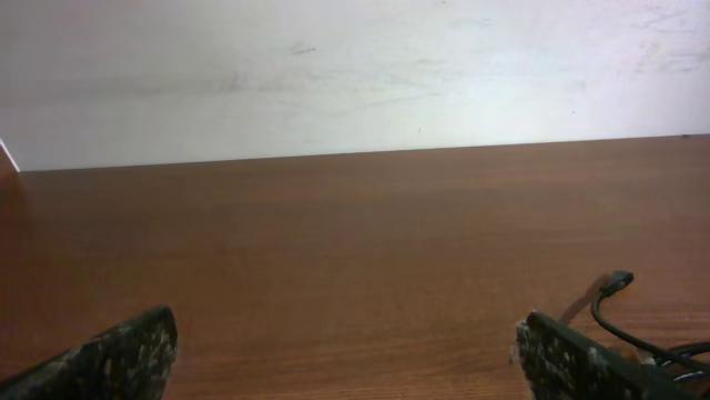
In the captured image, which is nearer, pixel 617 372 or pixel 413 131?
pixel 617 372

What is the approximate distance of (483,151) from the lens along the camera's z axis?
24.19 inches

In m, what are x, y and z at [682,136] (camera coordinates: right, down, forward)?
(0.583, -0.115, 0.636)

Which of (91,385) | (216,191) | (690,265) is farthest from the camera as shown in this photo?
(216,191)

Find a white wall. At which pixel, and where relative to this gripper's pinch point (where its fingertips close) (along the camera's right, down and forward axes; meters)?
(334, 67), offset (-0.032, -0.241, 0.463)

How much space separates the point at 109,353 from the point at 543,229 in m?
0.437

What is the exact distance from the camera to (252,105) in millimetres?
582

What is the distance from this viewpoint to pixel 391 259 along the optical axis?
382mm

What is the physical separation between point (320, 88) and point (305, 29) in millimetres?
87

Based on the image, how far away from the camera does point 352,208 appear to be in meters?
0.474

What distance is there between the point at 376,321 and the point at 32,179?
63.3cm

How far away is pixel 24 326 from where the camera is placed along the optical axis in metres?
0.322

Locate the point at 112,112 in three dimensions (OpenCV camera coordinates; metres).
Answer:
(-0.394, -0.142, 0.578)

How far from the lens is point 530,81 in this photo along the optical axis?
22.89 inches

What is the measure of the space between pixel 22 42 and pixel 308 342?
0.611m

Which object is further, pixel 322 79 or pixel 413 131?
pixel 413 131

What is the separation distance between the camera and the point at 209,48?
0.537 meters

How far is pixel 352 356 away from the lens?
11.15 inches
